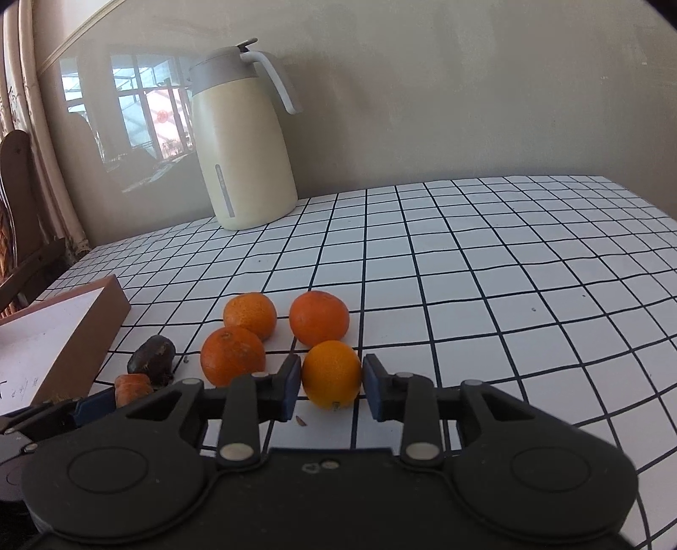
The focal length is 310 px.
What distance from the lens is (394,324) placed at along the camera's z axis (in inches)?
8.51

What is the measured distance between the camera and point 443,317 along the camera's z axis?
0.212m

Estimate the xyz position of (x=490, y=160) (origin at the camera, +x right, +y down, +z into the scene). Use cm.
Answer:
(27.0, -21.6, 46.1)

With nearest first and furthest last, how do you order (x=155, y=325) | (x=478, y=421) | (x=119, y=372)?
(x=478, y=421) → (x=119, y=372) → (x=155, y=325)

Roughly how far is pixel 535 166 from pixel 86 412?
66.6 centimetres

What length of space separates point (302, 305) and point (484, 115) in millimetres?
458

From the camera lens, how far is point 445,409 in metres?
0.085

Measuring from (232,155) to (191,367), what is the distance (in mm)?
294

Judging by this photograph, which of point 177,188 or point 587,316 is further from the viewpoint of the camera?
point 177,188

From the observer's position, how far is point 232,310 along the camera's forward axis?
0.214m

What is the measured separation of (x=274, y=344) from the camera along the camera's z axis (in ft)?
0.729

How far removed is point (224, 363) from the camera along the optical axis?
0.172 meters

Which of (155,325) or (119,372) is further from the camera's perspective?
(155,325)

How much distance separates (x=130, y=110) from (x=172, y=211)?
24.7 cm

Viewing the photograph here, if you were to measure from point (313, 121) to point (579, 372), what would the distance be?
0.495m

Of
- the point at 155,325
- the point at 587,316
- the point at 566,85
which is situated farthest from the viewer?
the point at 566,85

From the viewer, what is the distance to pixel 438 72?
39.8cm

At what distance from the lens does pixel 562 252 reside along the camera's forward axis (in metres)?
0.243

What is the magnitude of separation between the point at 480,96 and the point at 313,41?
11.21 inches

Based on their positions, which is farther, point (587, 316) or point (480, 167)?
point (480, 167)

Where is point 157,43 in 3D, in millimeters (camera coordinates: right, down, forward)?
(-332, -465, 397)

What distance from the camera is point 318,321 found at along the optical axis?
19.3 centimetres

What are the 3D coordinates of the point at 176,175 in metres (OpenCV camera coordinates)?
(-0.308, -0.222, 0.546)
